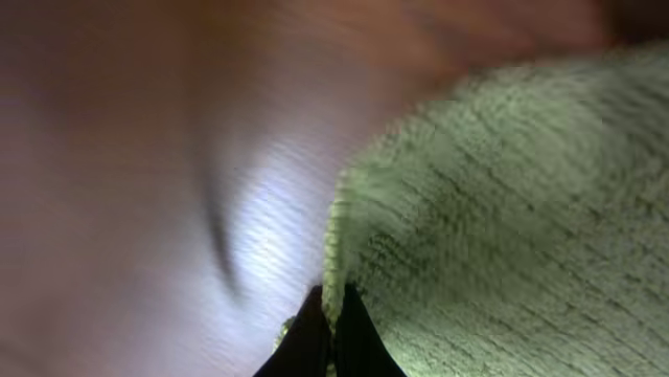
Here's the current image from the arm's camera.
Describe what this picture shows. A blurry close-up shows a light green textured cloth on a shiny brown surface, with the dark tips of a gripper at the bottom edge.
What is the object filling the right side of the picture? It is a piece of light green, textured cloth.
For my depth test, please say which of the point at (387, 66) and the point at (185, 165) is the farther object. The point at (185, 165), it's more distant.
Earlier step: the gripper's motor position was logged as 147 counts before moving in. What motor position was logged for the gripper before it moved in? The logged motor position was 147 counts.
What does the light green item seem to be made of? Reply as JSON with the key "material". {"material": "fabric"}
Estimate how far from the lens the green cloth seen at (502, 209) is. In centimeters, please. Somewhere near 9.4 centimetres.
